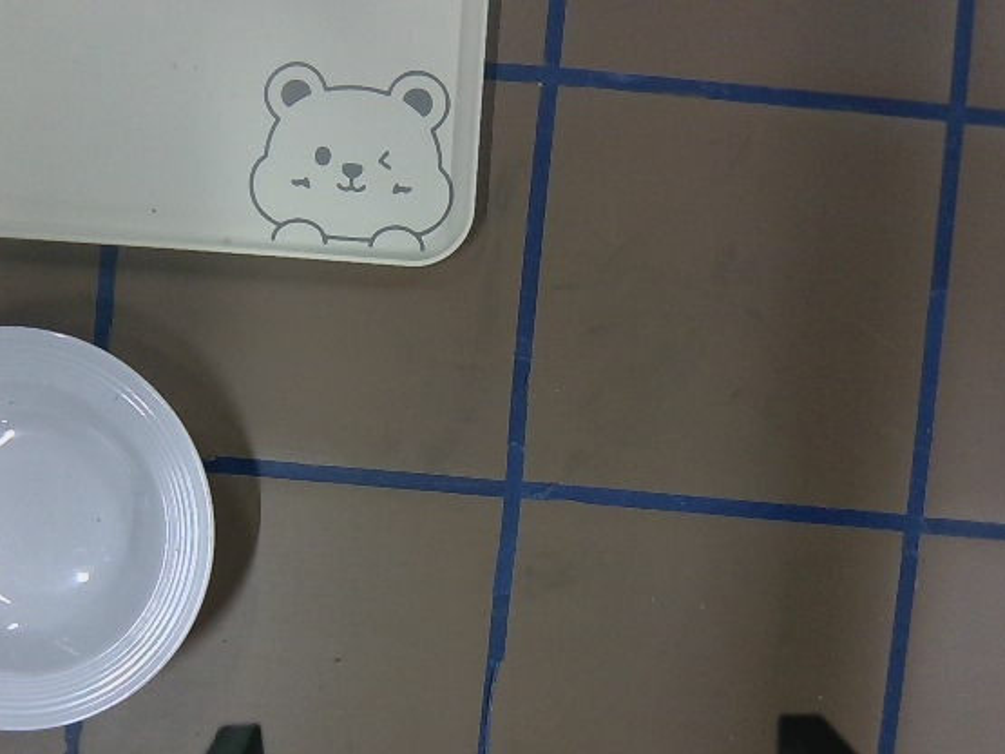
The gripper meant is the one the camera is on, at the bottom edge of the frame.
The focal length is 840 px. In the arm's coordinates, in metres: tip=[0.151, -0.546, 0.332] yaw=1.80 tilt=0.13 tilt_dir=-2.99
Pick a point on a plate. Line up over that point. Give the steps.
Plate: pixel (44, 530)
Going straight down, the gripper lands at: (470, 543)
Offset right in the picture ≈ -0.247 m
Offset up in the picture ≈ 0.014 m
Picture right, in the arm's axes = (cos(yaw), sin(yaw)) = (cos(1.80), sin(1.80)) = (-0.227, 0.974)
Picture up, in the arm's axes = (-sin(yaw), cos(yaw)) = (-0.974, -0.227)
Move = offset right × picture right + offset up × picture up = -0.247 × (-0.227, 0.974) + 0.014 × (-0.974, -0.227) = (0.042, -0.244) m
Target = tip + move = (0.151, -0.546) + (0.042, -0.244) = (0.193, -0.790) m
Length of the move = √(0.042² + (-0.244)²) = 0.248 m
Already lined up (within 0.02 m)? 0.248 ≥ 0.02, so no
